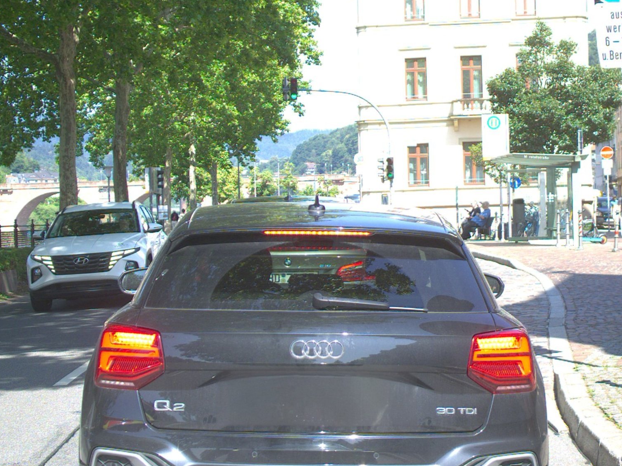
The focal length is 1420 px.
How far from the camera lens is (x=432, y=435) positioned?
489cm

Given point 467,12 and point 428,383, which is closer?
point 428,383

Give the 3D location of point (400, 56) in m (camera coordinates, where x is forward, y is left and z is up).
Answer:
(68.93, -4.34, 8.52)

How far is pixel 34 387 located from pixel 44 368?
59.0 inches

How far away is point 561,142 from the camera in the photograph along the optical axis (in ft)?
143

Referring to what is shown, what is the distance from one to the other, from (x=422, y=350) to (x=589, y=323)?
1129 cm

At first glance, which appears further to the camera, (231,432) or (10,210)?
(10,210)

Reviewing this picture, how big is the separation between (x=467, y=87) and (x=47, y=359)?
5567 cm

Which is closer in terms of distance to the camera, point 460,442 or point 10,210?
point 460,442

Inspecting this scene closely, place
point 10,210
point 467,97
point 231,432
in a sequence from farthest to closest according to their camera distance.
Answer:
1. point 467,97
2. point 10,210
3. point 231,432

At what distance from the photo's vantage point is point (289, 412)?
16.6 feet

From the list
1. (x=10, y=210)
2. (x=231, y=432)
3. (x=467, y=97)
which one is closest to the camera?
(x=231, y=432)

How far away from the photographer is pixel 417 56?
6883 centimetres

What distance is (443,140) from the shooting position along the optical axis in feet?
225

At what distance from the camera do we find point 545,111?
4241cm

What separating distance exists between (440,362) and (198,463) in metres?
0.92

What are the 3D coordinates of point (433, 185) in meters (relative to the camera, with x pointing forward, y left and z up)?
(68.99, -5.95, 2.31)

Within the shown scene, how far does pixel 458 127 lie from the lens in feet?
225

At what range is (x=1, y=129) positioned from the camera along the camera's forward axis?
51.5 m

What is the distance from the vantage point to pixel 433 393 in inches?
192

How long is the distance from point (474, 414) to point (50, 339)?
12.4 meters

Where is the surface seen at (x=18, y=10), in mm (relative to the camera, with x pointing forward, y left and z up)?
(32598, 6700, 5060)

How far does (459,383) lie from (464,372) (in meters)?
0.04
